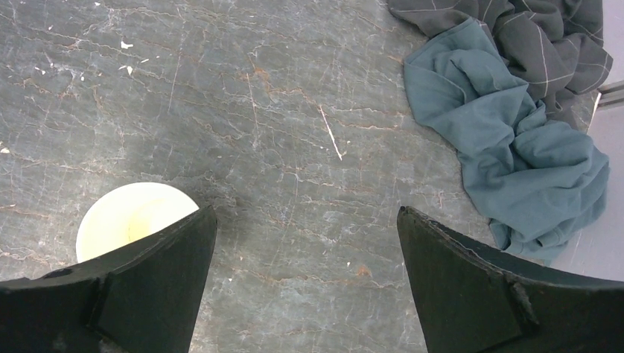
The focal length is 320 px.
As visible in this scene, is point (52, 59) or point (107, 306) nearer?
point (107, 306)

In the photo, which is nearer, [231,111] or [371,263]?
[231,111]

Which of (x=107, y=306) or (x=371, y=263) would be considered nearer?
(x=107, y=306)

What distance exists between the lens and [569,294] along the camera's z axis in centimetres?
5.2

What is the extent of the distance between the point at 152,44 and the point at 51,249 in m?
0.218

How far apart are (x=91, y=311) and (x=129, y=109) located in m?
0.301

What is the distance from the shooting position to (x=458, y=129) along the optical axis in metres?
0.384

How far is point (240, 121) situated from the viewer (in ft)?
1.139

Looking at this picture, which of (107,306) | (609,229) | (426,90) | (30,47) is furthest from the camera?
(609,229)

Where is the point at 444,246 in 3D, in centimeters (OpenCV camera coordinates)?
(4.1, 2.1, 9.9)

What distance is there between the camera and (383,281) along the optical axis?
0.386 m

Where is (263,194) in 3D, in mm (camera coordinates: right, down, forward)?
(-52, 19, 350)

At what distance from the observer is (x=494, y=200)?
15.58 inches

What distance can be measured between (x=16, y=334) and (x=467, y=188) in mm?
446

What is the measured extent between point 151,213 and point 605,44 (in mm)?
661

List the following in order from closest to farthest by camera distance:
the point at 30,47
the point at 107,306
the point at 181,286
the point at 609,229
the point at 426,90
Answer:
the point at 107,306, the point at 181,286, the point at 30,47, the point at 426,90, the point at 609,229

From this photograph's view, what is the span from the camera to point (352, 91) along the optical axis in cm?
39.0

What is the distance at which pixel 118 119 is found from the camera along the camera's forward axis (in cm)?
31.2

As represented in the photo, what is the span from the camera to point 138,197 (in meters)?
0.241

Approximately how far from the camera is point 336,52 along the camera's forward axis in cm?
38.7

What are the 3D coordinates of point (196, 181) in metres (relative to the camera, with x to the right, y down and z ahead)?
(-0.119, 0.005, 0.330)

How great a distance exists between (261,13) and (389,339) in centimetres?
40.8

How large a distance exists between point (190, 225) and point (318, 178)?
0.849 feet
